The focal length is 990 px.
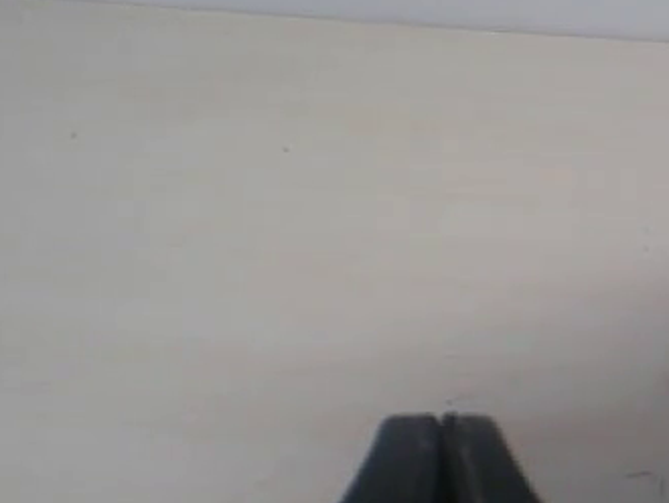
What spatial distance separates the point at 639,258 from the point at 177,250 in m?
0.207

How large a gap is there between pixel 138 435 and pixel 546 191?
0.763 feet

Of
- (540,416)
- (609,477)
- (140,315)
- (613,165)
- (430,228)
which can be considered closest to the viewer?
(609,477)

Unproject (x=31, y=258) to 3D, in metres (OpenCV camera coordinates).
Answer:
(-0.129, 0.003, 0.447)

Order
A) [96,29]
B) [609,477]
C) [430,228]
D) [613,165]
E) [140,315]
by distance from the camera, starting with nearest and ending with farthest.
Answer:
1. [609,477]
2. [140,315]
3. [430,228]
4. [613,165]
5. [96,29]

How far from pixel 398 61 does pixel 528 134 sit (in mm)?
113

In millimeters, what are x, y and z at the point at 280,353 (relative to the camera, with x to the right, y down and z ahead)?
(-21, 40, 394)

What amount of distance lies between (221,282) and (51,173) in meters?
0.127

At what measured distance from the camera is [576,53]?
617 mm

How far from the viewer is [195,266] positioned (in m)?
0.441

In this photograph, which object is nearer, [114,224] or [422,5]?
[114,224]

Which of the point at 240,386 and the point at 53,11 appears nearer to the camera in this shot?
the point at 240,386

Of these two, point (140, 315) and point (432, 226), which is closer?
point (140, 315)

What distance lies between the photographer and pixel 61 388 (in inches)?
15.04

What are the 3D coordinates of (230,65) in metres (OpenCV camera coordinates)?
(-0.062, -0.111, 0.603)

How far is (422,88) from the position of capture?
57.8 centimetres

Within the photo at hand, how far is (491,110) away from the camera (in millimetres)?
555

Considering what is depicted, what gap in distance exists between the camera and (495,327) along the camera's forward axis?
403 mm

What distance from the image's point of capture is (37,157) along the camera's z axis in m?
0.517

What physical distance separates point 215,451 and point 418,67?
1.045 ft

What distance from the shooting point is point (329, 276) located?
1.420ft

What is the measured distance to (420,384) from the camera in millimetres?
377

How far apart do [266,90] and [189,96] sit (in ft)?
0.141
